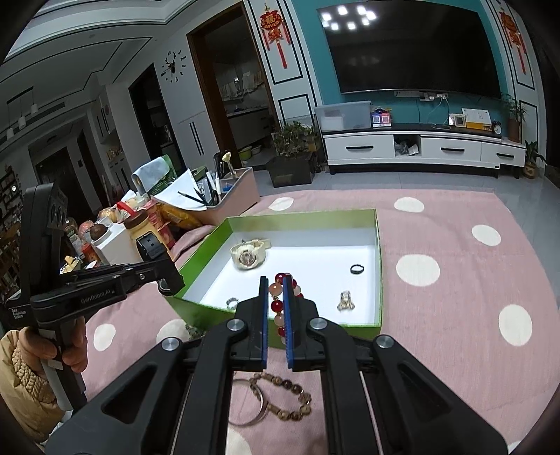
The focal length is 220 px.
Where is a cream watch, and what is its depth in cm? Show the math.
Pixel: (249, 254)
Opposite edges: (231, 257), (266, 252)
Size in pixels = sqrt((266 - 231)^2 + (257 - 252)^2) = 35 px
True size: about 6.2 cm
Distance = focal length * true size / size in pixels = 220 * 6.2 / 35 = 39.0 cm
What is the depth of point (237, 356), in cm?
6.5
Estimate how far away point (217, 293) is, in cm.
34.1
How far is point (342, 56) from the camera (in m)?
1.40
